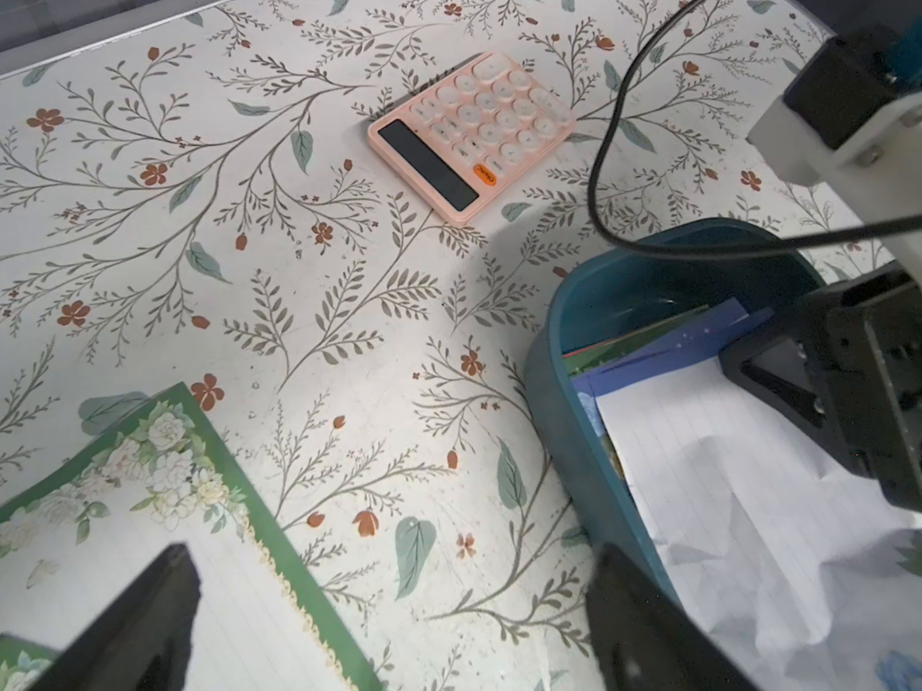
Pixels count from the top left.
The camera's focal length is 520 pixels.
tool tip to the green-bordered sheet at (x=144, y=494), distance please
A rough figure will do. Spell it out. seven inches
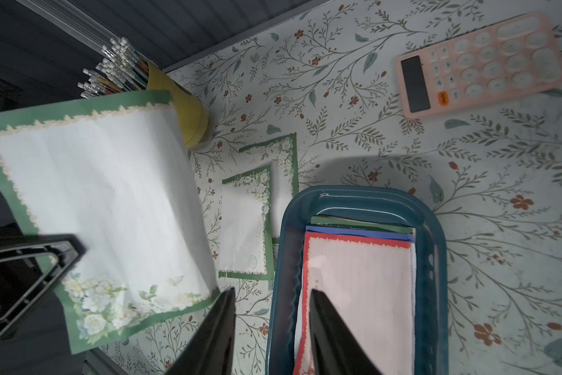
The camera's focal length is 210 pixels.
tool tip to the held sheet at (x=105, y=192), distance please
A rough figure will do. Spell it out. five inches
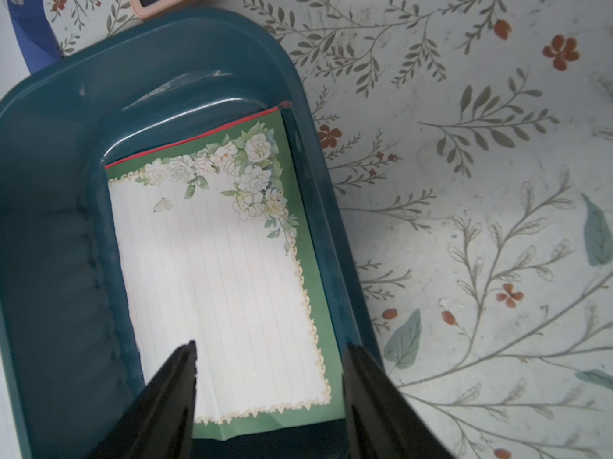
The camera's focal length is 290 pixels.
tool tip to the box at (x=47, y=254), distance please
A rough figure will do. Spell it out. five inches
